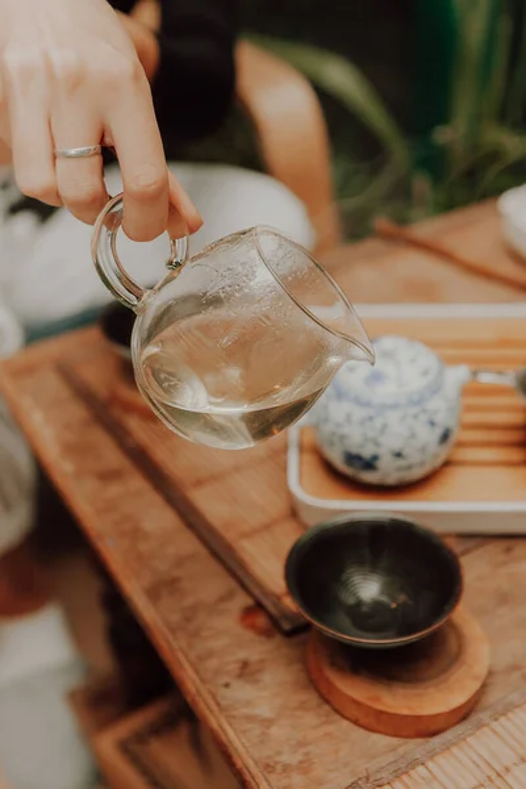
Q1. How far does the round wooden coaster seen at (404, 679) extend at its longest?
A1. 0.079 metres

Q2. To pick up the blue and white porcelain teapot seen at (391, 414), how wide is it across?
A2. 0.088 metres

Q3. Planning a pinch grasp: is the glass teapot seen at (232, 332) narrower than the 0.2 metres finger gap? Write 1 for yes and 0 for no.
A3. 1

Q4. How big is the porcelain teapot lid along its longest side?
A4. 0.061 metres

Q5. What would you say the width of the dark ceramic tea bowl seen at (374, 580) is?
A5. 0.086 metres

